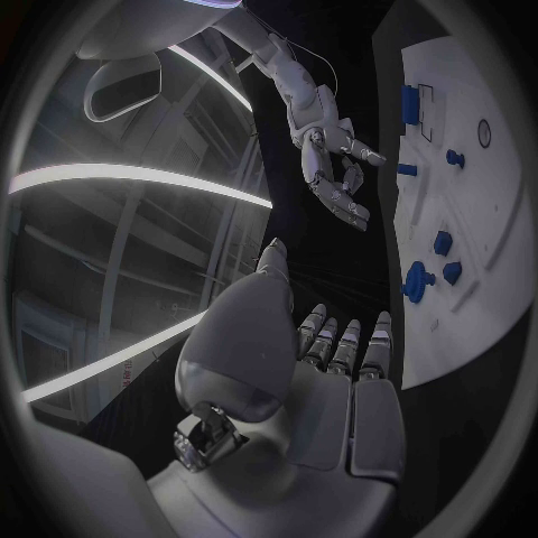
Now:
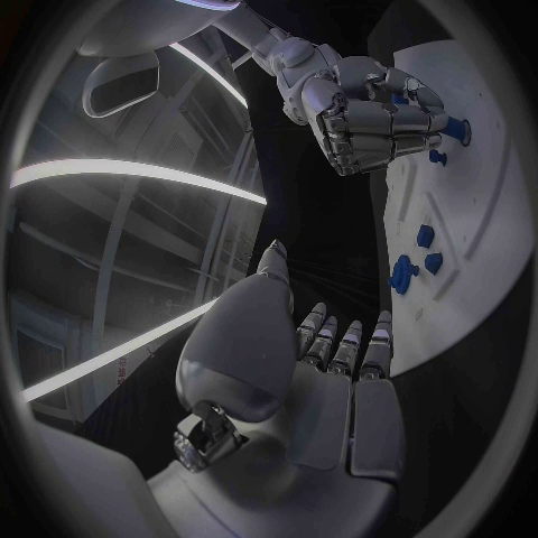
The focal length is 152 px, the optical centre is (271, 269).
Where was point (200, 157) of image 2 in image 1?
[205, 161]
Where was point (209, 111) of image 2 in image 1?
[213, 116]
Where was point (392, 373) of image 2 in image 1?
[405, 386]
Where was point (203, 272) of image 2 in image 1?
[209, 276]
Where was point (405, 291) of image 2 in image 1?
[419, 301]
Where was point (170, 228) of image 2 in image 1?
[176, 232]
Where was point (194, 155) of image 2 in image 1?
[199, 159]
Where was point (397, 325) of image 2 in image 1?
[410, 336]
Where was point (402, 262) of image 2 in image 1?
[417, 270]
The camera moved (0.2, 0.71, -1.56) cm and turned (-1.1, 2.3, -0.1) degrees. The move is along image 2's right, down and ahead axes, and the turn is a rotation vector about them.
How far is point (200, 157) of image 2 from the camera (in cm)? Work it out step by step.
Match in image 1: (205, 161)
Lens distortion: too large to triangulate
Estimated depth ≈ 228.9 cm
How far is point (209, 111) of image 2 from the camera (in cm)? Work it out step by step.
Match in image 1: (213, 116)
Lens distortion: too large to triangulate
Estimated depth ≈ 217.8 cm
